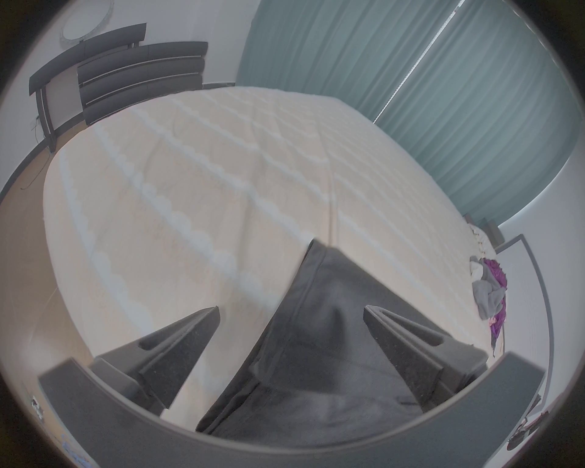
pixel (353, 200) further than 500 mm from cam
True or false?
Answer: False
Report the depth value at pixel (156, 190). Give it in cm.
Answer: ~12.9 cm
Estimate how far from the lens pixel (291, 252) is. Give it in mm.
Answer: ~158 mm
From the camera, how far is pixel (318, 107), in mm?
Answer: ~513 mm
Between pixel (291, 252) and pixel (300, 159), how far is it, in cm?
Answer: ~17.0 cm
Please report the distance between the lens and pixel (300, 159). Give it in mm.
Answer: ~248 mm
